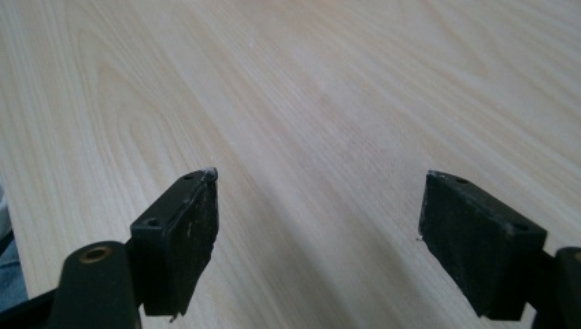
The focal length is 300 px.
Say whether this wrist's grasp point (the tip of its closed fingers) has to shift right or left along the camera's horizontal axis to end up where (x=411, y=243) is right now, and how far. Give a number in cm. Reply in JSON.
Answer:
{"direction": "right", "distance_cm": 4.2}

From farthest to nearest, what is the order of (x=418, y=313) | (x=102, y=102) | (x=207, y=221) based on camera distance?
(x=102, y=102), (x=418, y=313), (x=207, y=221)

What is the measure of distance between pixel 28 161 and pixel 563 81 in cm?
28.2

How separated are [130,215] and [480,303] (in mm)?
141

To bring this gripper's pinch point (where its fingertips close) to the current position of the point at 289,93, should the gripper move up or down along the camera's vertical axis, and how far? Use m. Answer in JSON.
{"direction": "up", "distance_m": 0.045}

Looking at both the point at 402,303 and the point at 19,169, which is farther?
the point at 19,169

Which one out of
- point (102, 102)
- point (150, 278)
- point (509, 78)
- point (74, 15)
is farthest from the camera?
point (74, 15)

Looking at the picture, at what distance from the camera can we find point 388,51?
16.7 centimetres

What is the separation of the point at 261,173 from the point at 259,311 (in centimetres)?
6.0

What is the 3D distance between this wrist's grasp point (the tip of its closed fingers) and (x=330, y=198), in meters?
0.027

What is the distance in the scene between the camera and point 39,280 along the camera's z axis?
13.3 cm

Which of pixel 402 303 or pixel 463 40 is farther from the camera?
pixel 463 40

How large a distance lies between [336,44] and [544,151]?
0.116 m

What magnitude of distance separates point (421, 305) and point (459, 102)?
98 millimetres

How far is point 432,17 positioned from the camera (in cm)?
17.5

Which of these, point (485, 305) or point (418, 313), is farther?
point (418, 313)

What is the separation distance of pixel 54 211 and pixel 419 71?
201mm

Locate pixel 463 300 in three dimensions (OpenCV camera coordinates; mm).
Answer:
(67, 52, 113)

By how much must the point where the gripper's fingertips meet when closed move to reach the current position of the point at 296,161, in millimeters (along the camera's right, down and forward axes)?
(-6, -8, 33)

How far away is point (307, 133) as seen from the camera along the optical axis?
151mm

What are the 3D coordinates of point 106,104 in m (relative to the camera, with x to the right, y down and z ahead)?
(-0.107, -0.035, 0.173)

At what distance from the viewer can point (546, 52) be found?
0.156 metres

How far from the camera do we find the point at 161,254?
6.4 centimetres

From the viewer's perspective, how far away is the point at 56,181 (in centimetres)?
15.4

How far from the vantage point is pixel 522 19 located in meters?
0.168

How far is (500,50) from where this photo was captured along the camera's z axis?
0.524ft

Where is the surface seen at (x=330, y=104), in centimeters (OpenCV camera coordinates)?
(2.1, -3.1, 15.6)
